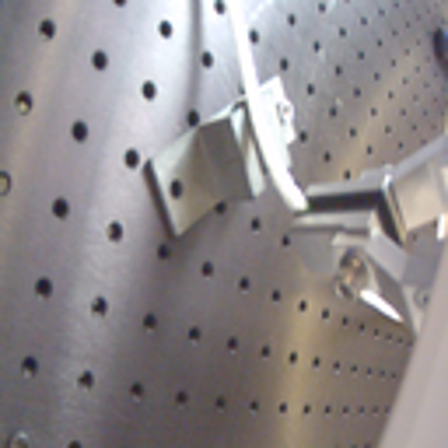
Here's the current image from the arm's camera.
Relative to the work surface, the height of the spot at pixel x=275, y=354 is 0.00 m.
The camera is 0.15 m above the work surface.
